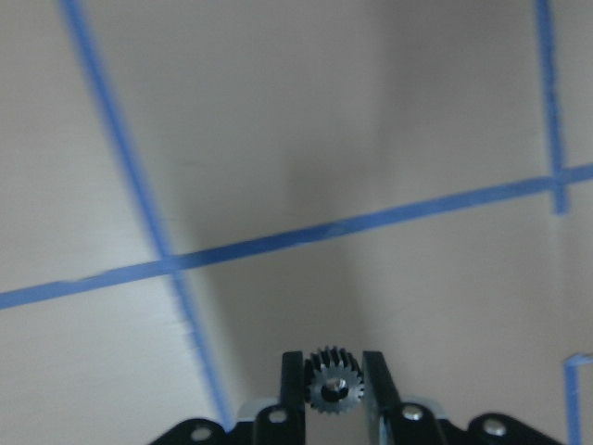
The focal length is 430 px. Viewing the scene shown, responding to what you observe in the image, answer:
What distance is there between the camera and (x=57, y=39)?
0.222 meters

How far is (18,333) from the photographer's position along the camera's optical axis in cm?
26.5

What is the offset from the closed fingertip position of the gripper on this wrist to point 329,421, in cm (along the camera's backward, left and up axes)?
(-13.5, -0.8, -7.8)

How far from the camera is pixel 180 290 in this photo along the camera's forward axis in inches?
10.35

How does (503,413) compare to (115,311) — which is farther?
(503,413)

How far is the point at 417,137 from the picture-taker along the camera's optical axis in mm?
246

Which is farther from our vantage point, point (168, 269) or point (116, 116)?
point (168, 269)

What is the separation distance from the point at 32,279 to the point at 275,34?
0.200 metres

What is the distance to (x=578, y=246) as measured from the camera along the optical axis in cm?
27.0

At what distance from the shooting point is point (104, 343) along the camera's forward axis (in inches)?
10.61

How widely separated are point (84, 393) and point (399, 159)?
0.813 feet

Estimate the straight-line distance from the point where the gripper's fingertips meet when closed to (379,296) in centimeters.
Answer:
11.8

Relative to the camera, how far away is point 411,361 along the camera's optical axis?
11.23 inches

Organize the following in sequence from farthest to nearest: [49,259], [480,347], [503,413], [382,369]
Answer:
1. [503,413]
2. [480,347]
3. [49,259]
4. [382,369]

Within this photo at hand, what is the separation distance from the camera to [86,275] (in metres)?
0.257

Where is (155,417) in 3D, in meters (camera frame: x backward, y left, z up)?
(-0.286, 0.096, -0.129)

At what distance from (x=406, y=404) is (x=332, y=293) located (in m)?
0.153

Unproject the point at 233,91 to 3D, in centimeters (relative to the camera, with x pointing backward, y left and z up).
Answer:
(-23.4, 3.5, 7.2)

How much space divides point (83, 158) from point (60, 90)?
3.7 cm

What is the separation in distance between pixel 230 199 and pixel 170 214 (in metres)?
0.036

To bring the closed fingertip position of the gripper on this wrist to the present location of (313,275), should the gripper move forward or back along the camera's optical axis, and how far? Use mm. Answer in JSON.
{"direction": "forward", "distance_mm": 105}

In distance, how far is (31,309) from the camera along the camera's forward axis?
10.27 inches

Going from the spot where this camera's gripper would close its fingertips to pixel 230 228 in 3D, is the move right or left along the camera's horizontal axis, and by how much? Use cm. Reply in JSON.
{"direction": "left", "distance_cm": 5.3}

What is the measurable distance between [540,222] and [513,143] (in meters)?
0.053

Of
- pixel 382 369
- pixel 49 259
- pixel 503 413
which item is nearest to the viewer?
pixel 382 369

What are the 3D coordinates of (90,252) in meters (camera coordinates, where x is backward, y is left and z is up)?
(-0.253, 0.123, -0.017)
